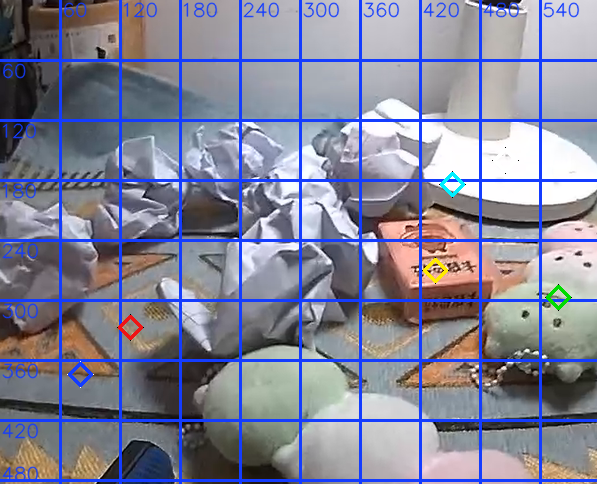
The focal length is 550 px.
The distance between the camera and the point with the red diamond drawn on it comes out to 233 mm.
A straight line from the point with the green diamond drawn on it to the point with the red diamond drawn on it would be 182 mm long.
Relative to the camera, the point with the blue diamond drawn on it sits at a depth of 209 mm.
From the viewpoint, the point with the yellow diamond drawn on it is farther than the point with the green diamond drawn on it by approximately 35 mm.
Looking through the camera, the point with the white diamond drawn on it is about 344 mm away.
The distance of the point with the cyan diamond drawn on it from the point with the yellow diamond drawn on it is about 97 mm.
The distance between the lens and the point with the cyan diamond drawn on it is 311 mm.
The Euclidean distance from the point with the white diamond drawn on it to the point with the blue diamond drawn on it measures 287 mm.
